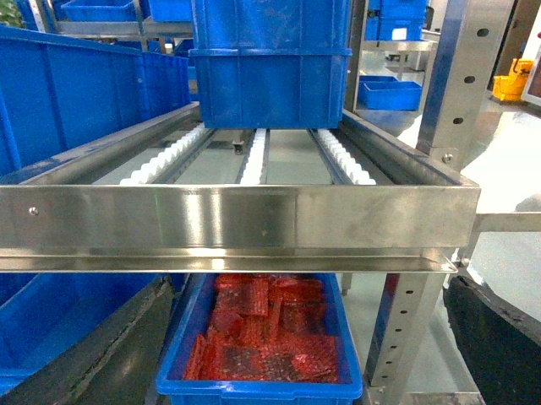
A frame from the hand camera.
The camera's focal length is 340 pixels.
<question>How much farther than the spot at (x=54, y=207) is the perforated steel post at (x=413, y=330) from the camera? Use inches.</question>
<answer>12.0 inches.</answer>
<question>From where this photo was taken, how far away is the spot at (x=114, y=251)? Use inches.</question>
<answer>14.1 inches.</answer>
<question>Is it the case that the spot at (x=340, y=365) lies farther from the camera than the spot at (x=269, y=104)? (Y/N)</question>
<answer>N.</answer>
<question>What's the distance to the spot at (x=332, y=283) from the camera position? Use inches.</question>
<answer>32.8 inches.</answer>
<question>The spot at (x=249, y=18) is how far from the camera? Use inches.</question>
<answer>27.5 inches.</answer>
